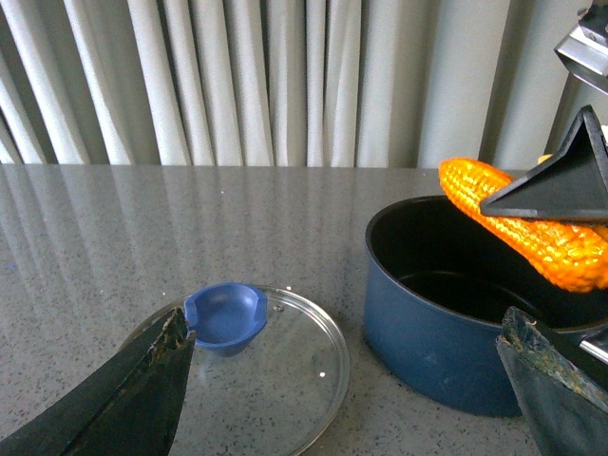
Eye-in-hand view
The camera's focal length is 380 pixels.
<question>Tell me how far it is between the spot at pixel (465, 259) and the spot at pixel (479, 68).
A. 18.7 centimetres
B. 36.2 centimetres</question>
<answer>B</answer>
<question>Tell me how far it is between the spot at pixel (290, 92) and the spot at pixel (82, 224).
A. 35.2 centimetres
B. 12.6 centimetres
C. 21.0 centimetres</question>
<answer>A</answer>
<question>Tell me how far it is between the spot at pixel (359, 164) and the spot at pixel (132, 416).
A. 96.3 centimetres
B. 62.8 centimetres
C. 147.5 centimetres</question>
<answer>B</answer>
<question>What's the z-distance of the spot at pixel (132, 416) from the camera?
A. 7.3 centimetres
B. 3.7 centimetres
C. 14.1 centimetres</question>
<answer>A</answer>
